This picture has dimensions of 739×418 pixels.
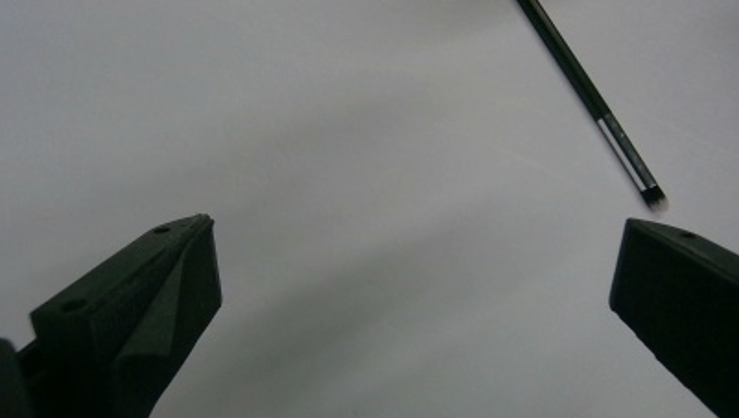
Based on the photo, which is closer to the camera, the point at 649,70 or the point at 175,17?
the point at 175,17

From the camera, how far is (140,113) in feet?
0.53

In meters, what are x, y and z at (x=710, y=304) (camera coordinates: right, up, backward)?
(0.059, -0.016, -0.067)

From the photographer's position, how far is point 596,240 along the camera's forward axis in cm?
18.3

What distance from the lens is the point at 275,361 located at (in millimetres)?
145

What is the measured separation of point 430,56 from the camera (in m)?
0.20

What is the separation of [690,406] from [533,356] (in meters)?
0.07

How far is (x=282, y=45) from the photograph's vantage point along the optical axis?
0.598 ft

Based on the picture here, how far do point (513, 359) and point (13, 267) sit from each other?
186mm

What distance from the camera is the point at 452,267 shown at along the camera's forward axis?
0.17 meters

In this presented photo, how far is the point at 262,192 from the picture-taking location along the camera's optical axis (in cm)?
16.1

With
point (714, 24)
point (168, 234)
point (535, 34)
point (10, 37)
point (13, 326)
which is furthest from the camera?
point (714, 24)

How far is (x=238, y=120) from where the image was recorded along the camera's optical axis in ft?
0.55

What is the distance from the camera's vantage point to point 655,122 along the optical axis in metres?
0.21

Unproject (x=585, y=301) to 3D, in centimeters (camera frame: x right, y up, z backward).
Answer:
(9.5, -4.0, -17.3)

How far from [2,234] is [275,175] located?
0.10m

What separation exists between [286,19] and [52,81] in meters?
0.10

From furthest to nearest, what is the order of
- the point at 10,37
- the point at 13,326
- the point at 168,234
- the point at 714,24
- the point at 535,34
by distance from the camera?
1. the point at 714,24
2. the point at 535,34
3. the point at 10,37
4. the point at 13,326
5. the point at 168,234

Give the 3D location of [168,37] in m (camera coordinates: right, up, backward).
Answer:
(-0.087, 0.074, -0.173)

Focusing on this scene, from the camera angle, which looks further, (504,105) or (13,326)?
(504,105)

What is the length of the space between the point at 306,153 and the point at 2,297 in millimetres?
115

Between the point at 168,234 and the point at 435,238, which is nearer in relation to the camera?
the point at 168,234

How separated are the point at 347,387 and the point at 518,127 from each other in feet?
0.46
